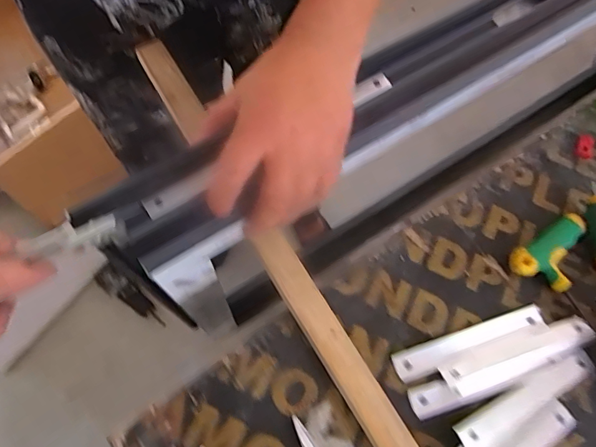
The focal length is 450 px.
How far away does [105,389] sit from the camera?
1.041 metres

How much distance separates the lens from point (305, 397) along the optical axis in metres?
0.353

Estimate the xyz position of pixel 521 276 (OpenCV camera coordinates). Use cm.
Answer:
(19.4, 4.6, 39.4)

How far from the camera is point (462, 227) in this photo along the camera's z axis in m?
0.416

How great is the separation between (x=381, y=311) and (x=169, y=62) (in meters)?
0.296

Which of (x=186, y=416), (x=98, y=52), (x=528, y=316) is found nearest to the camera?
(x=186, y=416)

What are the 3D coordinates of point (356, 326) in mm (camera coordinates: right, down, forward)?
(49, 86, 375)

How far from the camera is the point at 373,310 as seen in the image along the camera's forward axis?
1.254 feet

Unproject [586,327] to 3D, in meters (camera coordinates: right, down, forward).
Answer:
(0.247, 0.089, 0.387)

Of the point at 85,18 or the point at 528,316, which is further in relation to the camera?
the point at 85,18

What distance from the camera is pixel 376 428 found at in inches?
13.30

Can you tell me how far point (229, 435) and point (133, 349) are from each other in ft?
2.741

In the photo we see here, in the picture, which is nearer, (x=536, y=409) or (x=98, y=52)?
(x=536, y=409)

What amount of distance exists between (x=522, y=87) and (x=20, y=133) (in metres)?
1.505

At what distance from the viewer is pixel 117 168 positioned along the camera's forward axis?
4.902ft

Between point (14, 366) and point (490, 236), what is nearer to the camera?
point (490, 236)

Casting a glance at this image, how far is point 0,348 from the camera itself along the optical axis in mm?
1105

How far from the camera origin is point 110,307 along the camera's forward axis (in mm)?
1153

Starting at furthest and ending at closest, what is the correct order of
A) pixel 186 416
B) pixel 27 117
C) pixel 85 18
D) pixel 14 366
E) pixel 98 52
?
1. pixel 27 117
2. pixel 14 366
3. pixel 98 52
4. pixel 85 18
5. pixel 186 416

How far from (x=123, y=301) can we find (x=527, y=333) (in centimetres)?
100.5

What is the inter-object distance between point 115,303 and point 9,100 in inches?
27.04

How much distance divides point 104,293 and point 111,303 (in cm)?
3.5

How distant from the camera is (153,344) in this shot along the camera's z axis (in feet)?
3.575
